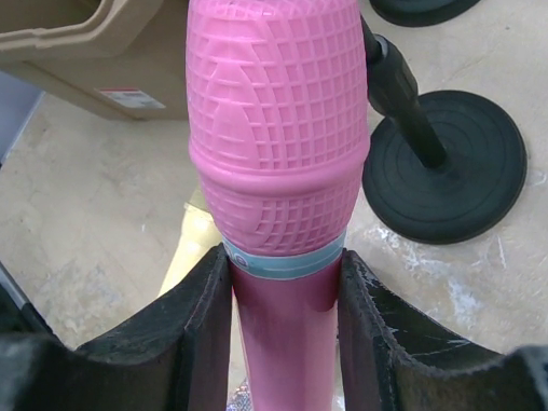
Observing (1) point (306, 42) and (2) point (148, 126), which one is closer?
(1) point (306, 42)

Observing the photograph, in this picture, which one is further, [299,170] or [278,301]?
[278,301]

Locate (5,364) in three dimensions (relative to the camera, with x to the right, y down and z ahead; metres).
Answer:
(-0.019, 0.011, 0.034)

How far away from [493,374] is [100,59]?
1.176 feet

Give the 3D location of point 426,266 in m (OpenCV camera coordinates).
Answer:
(0.102, 0.041, 0.310)

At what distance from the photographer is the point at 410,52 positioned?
0.361 meters

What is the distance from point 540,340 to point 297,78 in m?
0.251

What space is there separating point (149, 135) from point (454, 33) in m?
0.306

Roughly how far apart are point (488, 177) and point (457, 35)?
4.78 inches

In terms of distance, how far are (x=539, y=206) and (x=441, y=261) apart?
0.069 metres

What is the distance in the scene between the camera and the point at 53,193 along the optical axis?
0.548m

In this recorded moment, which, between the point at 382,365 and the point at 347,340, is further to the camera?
the point at 347,340

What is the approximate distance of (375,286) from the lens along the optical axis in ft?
0.357

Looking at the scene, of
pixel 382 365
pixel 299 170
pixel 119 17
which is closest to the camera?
pixel 382 365

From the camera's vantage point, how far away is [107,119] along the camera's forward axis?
53.3cm

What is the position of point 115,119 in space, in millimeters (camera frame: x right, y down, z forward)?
(-168, -92, 505)

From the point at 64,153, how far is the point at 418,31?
416 mm

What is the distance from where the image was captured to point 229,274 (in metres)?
0.127

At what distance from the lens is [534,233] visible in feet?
0.926

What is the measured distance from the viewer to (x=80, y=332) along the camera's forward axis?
1.519 ft

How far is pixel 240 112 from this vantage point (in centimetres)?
9.7

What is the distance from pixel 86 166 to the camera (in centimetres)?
53.0

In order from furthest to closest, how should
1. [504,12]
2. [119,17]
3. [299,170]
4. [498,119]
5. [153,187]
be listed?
1. [153,187]
2. [504,12]
3. [498,119]
4. [119,17]
5. [299,170]
